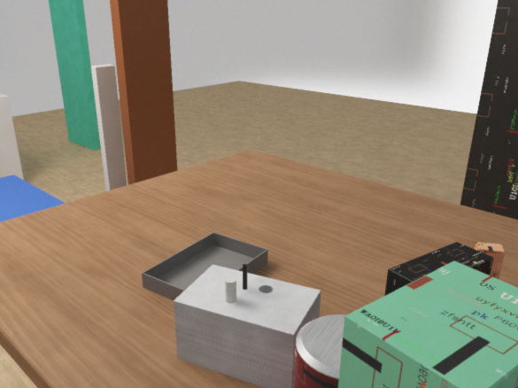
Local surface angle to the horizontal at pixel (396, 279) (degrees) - 89°
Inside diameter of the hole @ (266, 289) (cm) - 1.5 centimetres
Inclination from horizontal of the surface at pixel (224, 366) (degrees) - 90°
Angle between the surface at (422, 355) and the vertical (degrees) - 89°
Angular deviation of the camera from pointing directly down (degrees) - 69°
